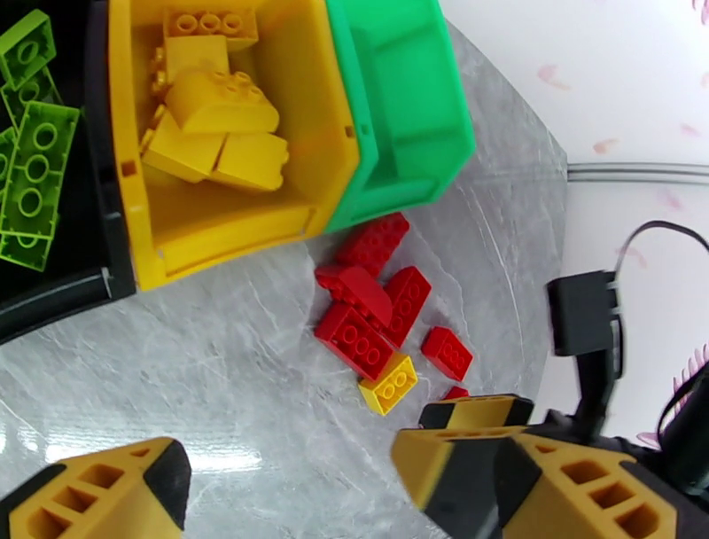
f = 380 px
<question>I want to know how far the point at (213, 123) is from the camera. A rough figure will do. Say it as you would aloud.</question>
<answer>Seventeen centimetres.</answer>
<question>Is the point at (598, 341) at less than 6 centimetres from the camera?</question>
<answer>No.</answer>
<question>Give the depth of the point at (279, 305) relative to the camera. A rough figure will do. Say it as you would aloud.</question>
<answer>Twenty-six centimetres.</answer>
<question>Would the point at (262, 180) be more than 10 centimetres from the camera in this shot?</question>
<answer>Yes.</answer>
